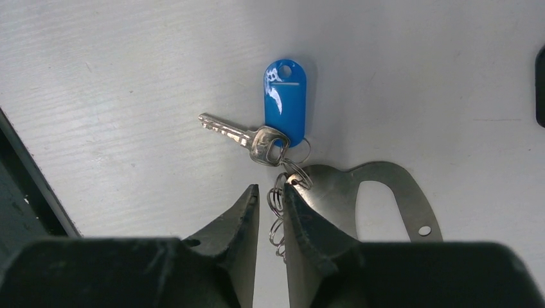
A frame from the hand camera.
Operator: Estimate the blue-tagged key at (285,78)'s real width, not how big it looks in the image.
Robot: about 0.8 inches
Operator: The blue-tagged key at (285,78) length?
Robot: about 1.5 inches
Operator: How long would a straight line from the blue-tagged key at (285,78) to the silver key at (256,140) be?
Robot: about 1.5 inches
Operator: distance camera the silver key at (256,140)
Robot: about 6.1 inches
